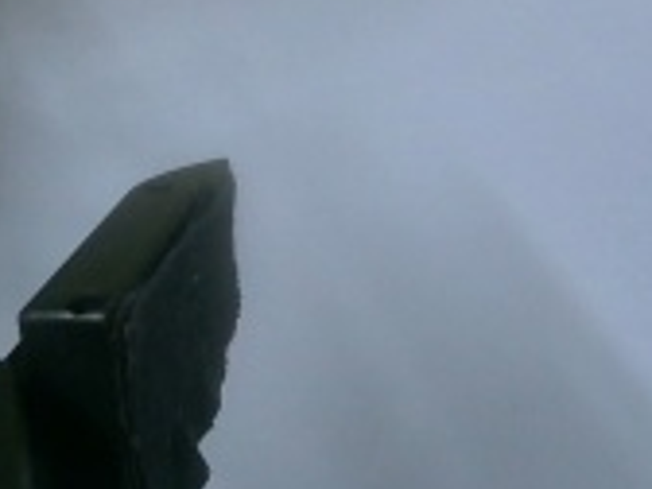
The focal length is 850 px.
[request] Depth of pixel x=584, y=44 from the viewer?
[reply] 11.9 inches
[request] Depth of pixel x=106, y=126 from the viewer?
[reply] 10.7 inches
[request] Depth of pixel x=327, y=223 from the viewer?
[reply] 10.2 inches
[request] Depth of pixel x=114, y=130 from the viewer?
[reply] 10.6 inches
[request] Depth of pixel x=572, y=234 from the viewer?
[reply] 10.3 inches
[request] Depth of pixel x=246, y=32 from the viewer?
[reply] 11.6 inches
